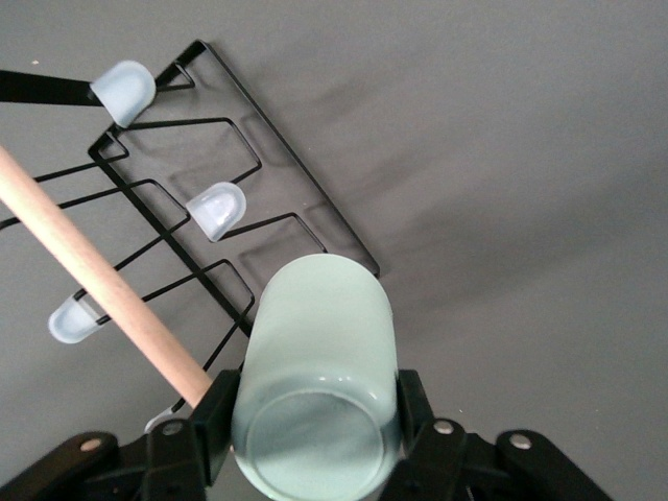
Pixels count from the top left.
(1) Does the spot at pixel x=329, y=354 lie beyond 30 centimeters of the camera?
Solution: no
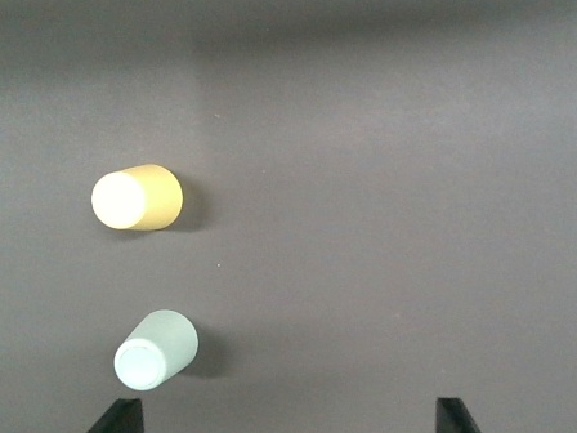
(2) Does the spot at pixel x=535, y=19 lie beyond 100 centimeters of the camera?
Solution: no
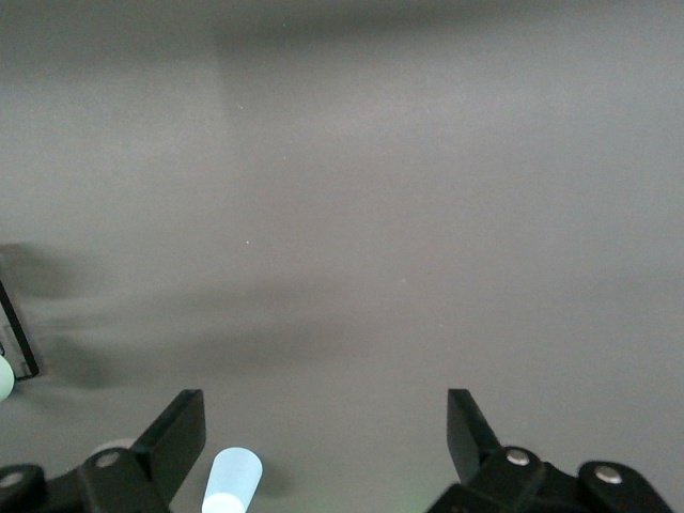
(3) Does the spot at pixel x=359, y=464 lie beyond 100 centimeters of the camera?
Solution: no
